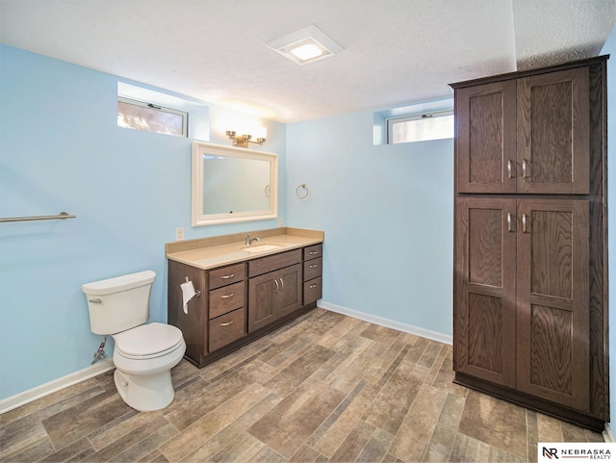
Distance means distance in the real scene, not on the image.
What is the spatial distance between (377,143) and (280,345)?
229 cm

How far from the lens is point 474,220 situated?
212 centimetres

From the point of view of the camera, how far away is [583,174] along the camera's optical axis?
5.80 feet

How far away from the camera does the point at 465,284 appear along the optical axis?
7.15ft

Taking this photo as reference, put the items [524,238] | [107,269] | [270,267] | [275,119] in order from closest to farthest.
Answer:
[524,238] < [107,269] < [270,267] < [275,119]

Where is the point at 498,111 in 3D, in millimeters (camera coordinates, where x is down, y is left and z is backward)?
(-780, -1233, -2010)

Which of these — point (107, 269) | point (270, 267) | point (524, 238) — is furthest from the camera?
point (270, 267)

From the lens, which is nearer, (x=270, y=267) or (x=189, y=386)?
(x=189, y=386)

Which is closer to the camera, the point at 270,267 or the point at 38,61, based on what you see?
the point at 38,61

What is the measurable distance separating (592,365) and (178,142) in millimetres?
3379

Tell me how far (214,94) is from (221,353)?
230 centimetres

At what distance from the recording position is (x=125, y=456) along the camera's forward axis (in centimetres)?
163

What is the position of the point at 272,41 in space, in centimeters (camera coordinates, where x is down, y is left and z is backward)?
(-112, 21, -183)

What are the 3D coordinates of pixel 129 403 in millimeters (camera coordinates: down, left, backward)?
(1129, 1170, -2031)

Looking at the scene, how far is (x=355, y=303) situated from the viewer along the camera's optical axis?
354 cm

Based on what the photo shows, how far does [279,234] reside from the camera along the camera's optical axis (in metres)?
4.02

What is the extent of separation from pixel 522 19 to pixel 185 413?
287 centimetres

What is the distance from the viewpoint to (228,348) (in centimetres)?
274

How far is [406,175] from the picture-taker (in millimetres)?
3080

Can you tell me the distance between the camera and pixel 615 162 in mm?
1587

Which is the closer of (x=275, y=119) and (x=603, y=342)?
(x=603, y=342)

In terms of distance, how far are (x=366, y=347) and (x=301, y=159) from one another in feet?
7.56

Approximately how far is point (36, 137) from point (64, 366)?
5.22 ft
